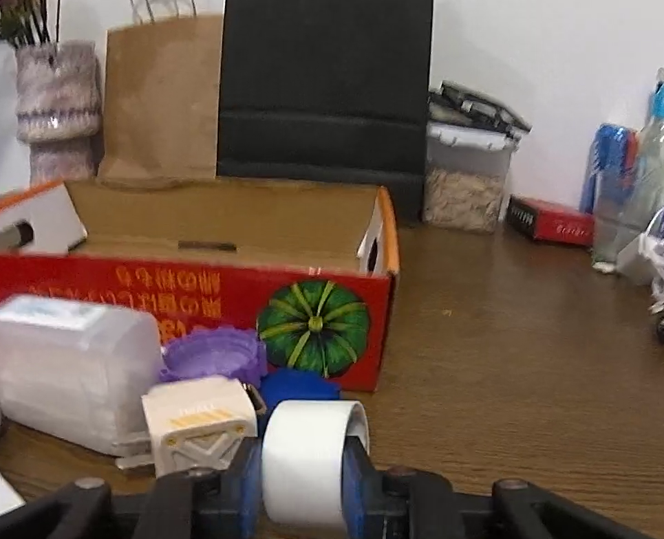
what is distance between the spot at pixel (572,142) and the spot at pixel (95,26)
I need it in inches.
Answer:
~29.0 in
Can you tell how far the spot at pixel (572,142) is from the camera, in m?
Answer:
~0.654 m
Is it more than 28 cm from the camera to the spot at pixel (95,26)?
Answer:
yep
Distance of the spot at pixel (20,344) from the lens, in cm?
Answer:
~19.8 cm
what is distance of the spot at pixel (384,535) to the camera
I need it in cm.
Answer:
~8.8 cm
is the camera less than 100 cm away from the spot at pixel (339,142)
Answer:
yep
